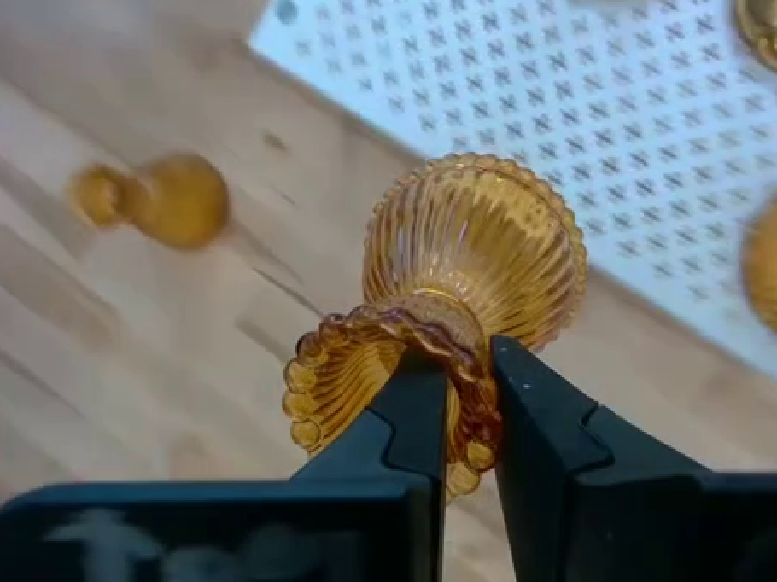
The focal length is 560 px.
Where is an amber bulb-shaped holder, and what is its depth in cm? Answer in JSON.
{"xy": [169, 198], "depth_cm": 36.5}
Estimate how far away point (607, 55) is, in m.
0.221
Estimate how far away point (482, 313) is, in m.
0.130
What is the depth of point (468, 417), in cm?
9.4
